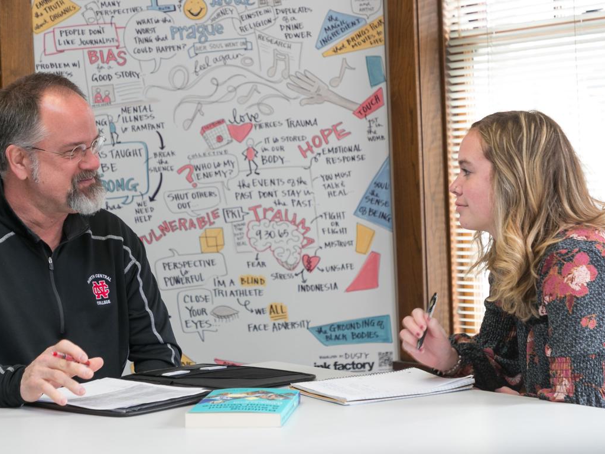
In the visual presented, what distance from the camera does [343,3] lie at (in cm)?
323

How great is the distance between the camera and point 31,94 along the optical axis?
221 centimetres

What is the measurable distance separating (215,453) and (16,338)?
94 cm

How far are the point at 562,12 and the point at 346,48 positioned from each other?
0.79 m

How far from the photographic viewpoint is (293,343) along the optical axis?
3.28 meters

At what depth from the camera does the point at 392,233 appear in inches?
126

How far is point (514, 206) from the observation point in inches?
74.2

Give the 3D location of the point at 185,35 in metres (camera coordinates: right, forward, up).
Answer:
(-0.47, 3.31, 0.77)

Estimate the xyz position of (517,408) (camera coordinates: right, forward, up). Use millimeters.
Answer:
(407, 1584, -344)

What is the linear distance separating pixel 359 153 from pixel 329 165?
123mm

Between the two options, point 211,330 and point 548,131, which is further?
point 211,330

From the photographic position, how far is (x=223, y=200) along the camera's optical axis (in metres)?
3.30

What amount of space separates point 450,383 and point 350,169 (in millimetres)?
1566

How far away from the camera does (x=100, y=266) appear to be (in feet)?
7.39

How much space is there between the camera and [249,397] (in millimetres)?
1568

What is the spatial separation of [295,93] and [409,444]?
2.09m

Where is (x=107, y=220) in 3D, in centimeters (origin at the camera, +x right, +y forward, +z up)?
(-56, 237, 2)

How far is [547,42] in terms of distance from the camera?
9.64ft

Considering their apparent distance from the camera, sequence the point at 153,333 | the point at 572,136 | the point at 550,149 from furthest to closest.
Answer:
the point at 572,136 > the point at 153,333 > the point at 550,149

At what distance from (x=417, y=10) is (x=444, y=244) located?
2.90 feet

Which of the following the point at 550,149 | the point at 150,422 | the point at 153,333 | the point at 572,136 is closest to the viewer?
the point at 150,422

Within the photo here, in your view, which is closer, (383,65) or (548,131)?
(548,131)

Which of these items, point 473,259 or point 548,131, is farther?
point 473,259
